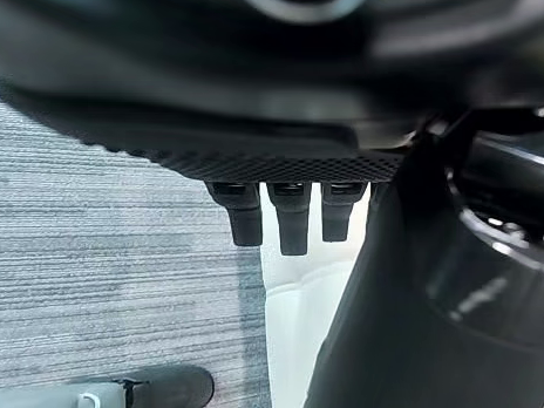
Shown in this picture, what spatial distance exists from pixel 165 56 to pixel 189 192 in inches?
23.79

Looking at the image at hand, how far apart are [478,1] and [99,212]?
2.137 ft

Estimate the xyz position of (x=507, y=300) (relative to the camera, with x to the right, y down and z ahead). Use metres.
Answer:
(0.041, 0.017, 0.056)

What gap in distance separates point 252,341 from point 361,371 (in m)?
0.56

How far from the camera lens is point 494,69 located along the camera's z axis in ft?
0.16

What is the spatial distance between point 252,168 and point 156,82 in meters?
0.03

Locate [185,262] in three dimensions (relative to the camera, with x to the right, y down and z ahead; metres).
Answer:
(-0.140, 0.097, 0.619)

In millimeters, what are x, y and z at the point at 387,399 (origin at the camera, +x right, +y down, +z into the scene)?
(26, 44, 75)

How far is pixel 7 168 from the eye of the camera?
24.56 inches

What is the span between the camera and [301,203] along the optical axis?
0.13 metres

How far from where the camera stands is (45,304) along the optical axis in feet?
1.91

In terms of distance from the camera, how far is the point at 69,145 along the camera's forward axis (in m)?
0.64

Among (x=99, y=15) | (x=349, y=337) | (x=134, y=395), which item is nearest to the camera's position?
(x=99, y=15)

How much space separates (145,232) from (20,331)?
0.21 m

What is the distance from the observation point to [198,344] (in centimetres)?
59.1

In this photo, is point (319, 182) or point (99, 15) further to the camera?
point (319, 182)

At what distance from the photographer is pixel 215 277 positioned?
2.031ft

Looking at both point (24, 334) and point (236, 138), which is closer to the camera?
point (236, 138)

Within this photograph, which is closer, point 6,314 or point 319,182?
point 319,182

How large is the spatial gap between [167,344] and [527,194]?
23.95 inches

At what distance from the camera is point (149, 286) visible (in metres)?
0.60

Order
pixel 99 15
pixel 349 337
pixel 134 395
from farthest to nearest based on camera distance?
1. pixel 134 395
2. pixel 349 337
3. pixel 99 15

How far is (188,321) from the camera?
0.60 m
